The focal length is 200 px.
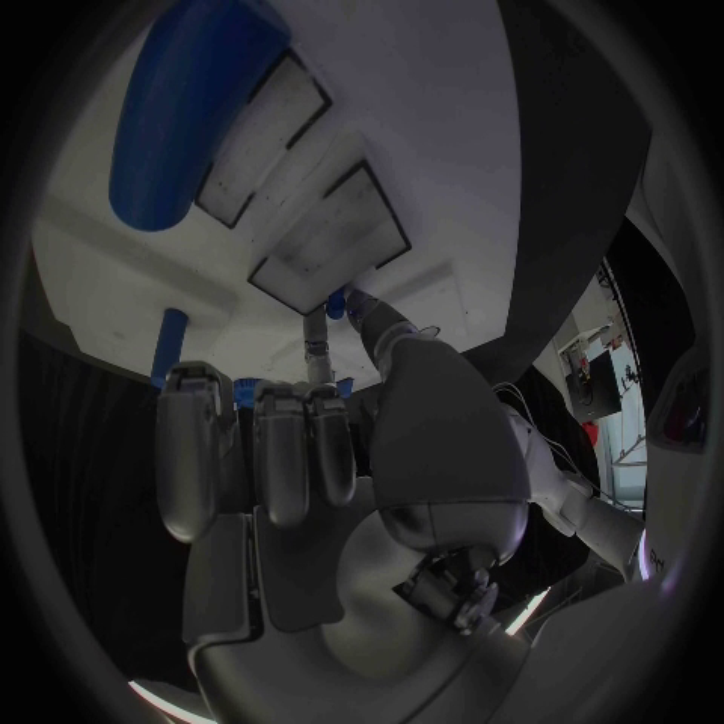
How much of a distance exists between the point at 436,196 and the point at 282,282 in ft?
0.263

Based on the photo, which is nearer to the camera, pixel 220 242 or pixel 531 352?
pixel 220 242

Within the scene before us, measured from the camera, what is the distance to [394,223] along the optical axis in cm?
7.1

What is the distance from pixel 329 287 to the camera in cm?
10.0

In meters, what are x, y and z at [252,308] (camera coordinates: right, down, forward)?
(-0.072, -0.029, 0.128)

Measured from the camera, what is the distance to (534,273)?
127 mm

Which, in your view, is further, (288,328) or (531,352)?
(531,352)

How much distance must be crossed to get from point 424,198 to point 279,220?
6.5 cm

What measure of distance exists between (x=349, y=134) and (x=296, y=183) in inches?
1.03

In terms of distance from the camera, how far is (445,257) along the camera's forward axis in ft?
0.365

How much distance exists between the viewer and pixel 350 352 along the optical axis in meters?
0.200

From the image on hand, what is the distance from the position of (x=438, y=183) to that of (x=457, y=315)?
0.115m

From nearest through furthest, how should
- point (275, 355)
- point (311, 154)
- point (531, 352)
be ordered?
point (311, 154), point (275, 355), point (531, 352)

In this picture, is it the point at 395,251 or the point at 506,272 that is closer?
the point at 395,251

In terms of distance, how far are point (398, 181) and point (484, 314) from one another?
0.149 m

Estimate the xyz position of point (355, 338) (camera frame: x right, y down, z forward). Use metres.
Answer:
(-0.002, -0.016, 0.177)

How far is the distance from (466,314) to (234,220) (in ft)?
0.599

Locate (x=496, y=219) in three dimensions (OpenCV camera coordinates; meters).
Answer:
(0.079, -0.064, 0.088)

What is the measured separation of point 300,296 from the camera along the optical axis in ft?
0.329

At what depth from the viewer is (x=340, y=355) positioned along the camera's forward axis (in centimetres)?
20.4

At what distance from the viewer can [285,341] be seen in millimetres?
170

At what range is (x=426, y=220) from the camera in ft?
0.296

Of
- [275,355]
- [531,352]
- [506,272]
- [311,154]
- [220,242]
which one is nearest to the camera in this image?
[311,154]
